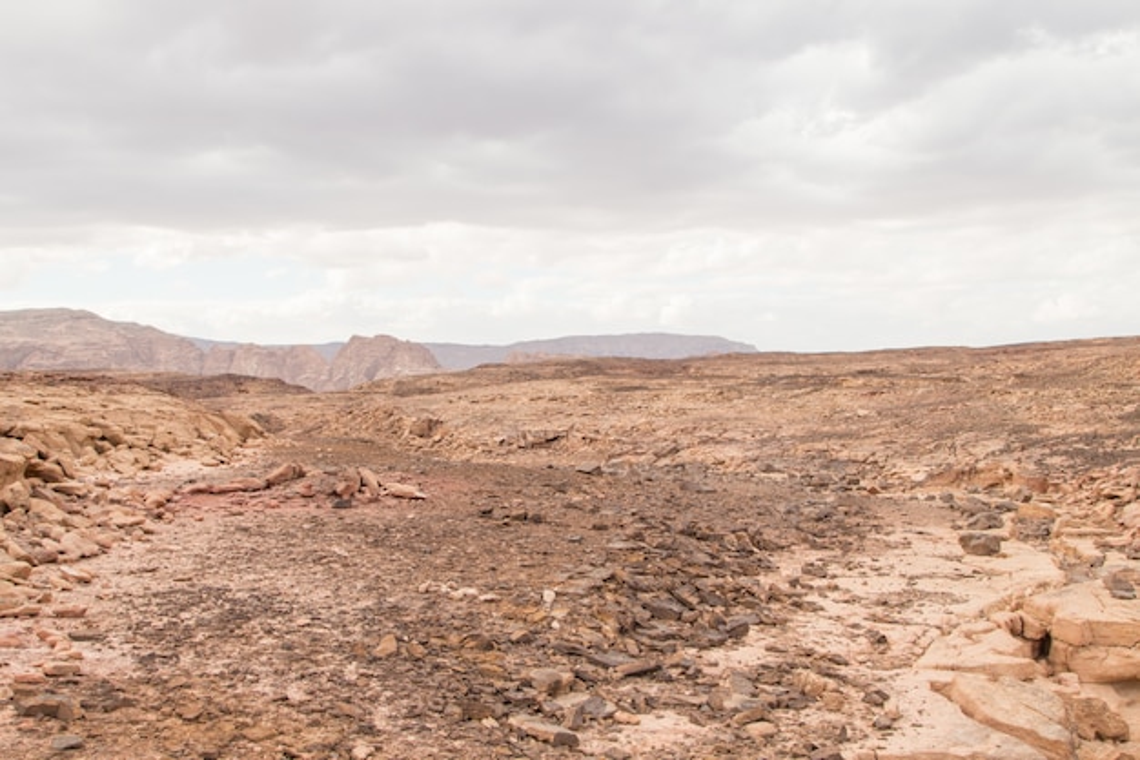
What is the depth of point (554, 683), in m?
6.50
